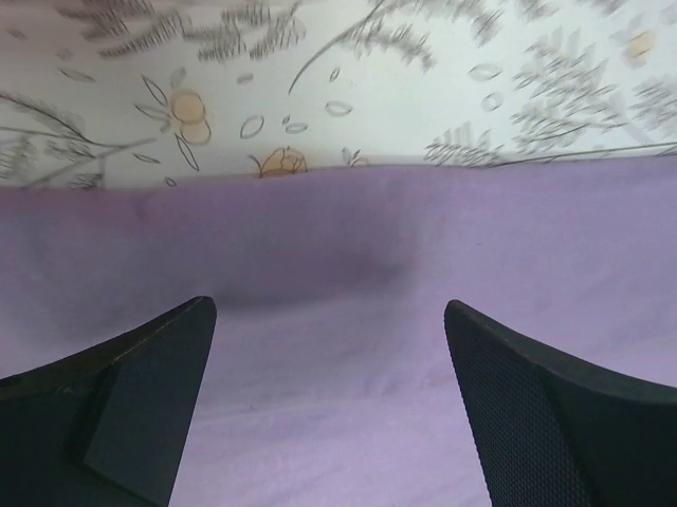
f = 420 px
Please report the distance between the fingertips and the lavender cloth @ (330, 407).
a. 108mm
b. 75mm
b. 75mm
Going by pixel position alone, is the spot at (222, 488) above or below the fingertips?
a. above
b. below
b. below
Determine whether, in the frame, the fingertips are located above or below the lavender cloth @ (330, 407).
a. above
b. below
a. above
